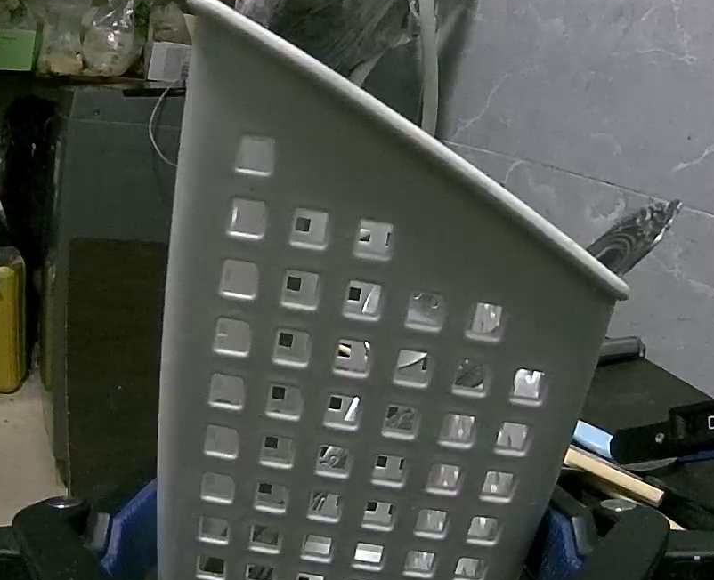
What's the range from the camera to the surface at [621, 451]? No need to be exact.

33 centimeters

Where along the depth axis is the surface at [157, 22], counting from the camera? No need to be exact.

190 centimeters

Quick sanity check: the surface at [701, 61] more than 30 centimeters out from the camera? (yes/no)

yes

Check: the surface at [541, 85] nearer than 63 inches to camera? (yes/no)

yes

